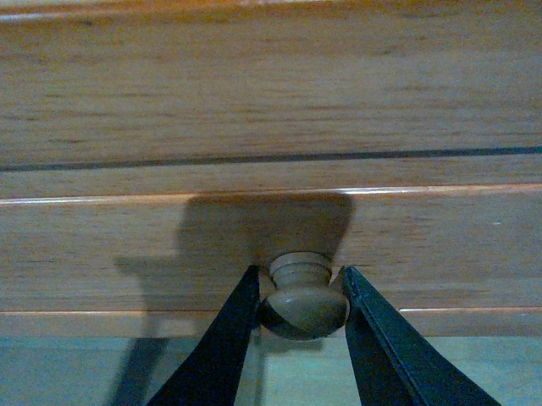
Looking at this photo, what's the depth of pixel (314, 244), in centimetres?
Roughly 9.1 centimetres.

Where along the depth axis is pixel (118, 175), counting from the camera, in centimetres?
That's 7.2 centimetres.

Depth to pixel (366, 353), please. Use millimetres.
78 millimetres or so.

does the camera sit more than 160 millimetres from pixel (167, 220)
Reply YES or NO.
NO

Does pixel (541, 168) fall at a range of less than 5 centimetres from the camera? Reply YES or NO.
NO

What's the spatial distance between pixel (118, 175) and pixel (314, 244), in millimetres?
Roughly 51 millimetres.

